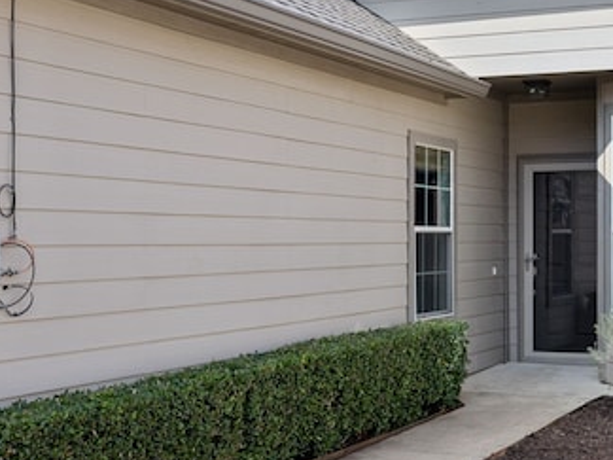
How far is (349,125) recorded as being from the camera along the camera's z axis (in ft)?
27.3

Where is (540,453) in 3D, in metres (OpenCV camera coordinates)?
(1.62, 1.55, 6.98)

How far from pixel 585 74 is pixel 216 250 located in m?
4.51

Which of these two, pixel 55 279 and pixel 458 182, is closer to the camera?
pixel 55 279

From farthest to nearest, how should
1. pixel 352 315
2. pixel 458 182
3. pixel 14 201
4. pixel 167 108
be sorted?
1. pixel 458 182
2. pixel 352 315
3. pixel 167 108
4. pixel 14 201

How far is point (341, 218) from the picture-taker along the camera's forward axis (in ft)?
26.9

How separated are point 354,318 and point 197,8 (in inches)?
123

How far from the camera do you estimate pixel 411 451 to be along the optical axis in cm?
712

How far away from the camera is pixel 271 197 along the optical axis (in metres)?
7.25

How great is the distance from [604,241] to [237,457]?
512 centimetres

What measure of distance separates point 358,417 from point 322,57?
273cm

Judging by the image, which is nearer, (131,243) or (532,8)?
(131,243)

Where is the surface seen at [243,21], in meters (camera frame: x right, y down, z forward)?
(-0.39, -1.31, 6.60)

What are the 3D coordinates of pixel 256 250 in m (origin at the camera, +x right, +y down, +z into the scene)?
(-0.34, 0.14, 7.06)

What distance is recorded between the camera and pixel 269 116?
7277 mm

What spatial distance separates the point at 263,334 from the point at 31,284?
2.17 meters

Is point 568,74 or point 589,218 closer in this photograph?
point 568,74

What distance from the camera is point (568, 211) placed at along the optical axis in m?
11.3

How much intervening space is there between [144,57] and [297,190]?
183 cm

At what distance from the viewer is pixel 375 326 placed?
28.5 feet

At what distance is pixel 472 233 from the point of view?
10.6 m

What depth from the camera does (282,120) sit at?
7.43 m

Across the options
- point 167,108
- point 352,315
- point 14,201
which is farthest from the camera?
point 352,315
